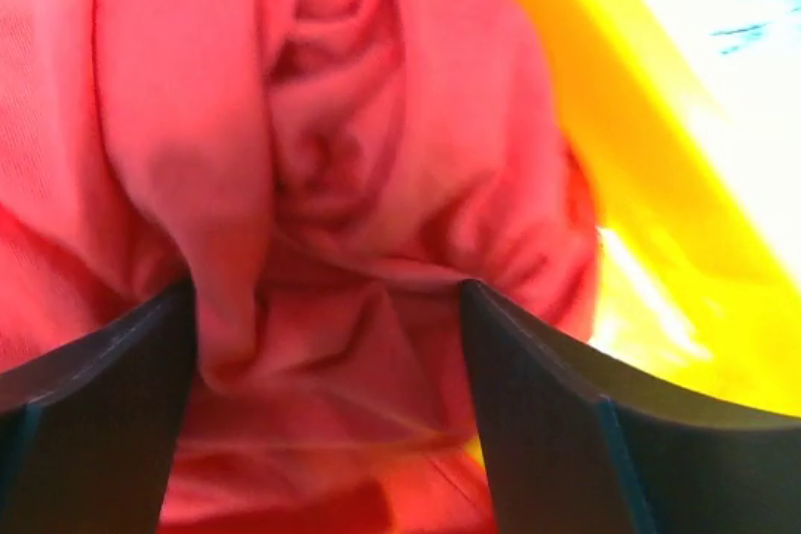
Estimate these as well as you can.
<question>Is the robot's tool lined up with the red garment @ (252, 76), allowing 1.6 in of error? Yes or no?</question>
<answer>No</answer>
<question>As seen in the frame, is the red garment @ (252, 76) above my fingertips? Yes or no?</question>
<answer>Yes</answer>
